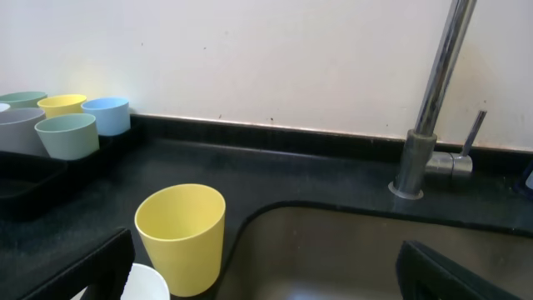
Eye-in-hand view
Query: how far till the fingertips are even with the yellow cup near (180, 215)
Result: Around 0.138 metres.
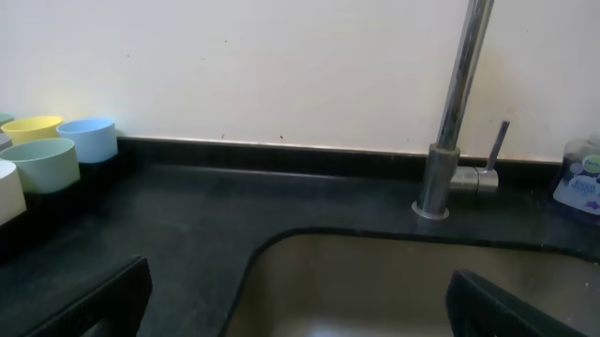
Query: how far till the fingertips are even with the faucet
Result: Around 0.270 metres.
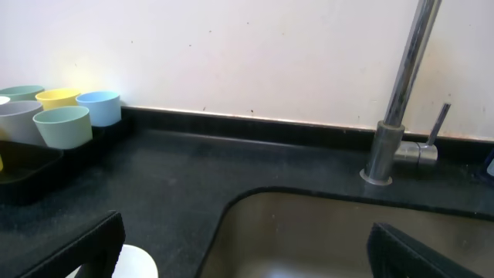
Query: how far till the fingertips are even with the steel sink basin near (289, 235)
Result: Around 0.198 metres.
